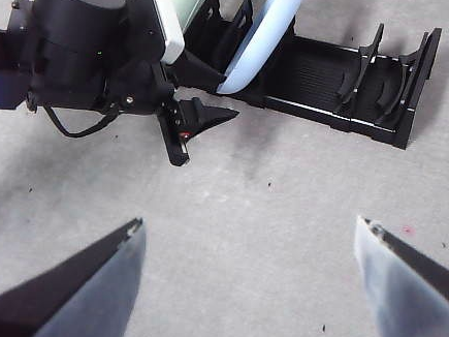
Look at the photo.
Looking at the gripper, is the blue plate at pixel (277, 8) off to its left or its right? The blue plate at pixel (277, 8)? right.
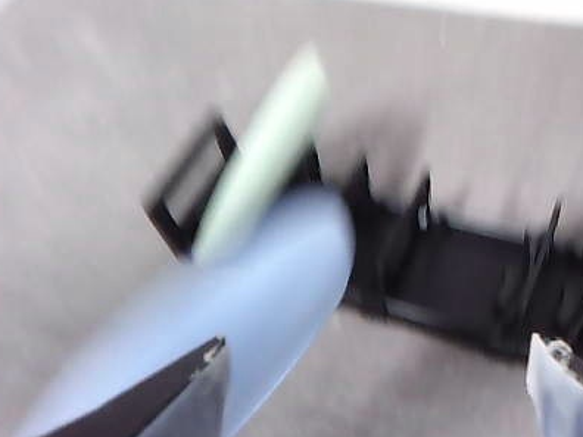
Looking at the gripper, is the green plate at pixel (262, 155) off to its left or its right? The green plate at pixel (262, 155)? left.
